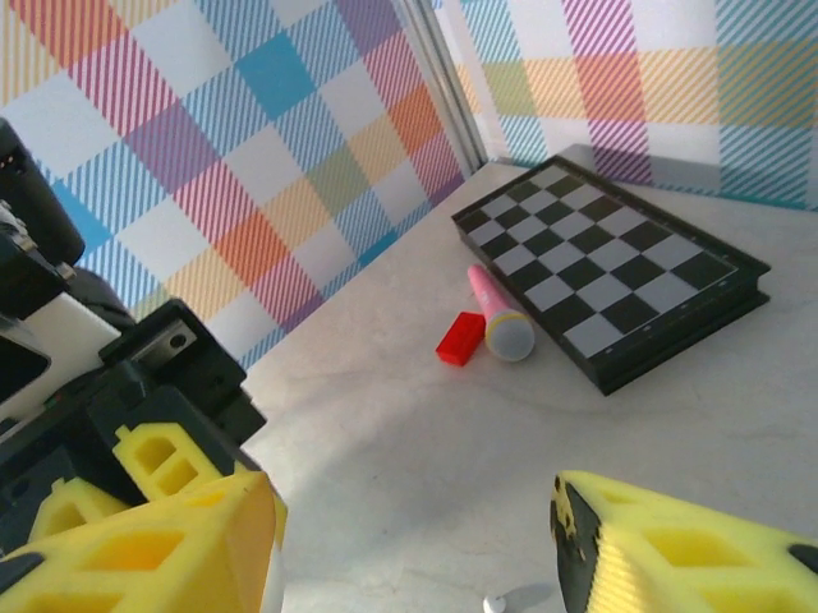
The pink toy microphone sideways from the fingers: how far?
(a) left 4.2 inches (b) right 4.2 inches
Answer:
(b)
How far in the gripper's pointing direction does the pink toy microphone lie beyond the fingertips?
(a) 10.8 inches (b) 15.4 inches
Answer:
(b)
